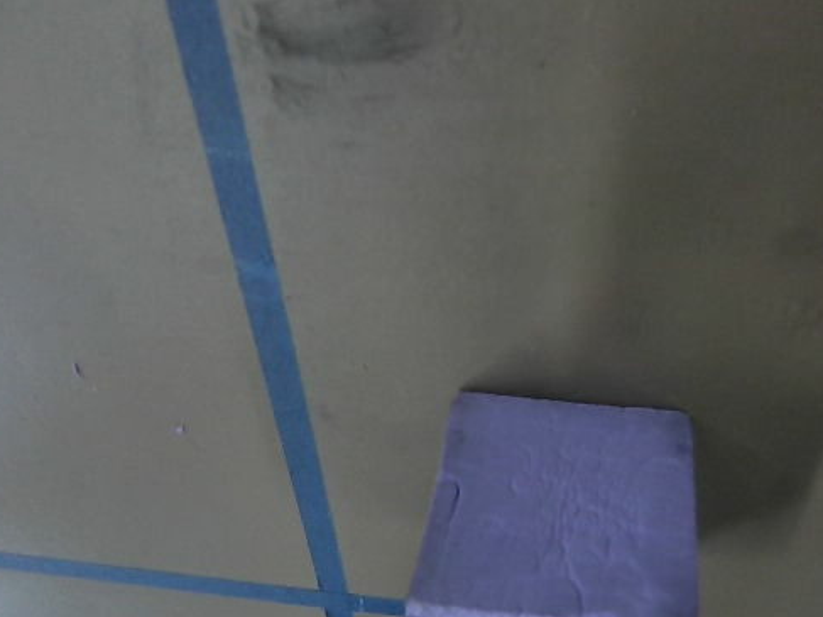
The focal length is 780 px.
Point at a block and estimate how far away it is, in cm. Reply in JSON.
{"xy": [561, 587], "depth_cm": 15.2}
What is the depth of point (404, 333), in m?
0.188
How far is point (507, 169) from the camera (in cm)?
15.7
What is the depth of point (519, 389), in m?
0.194
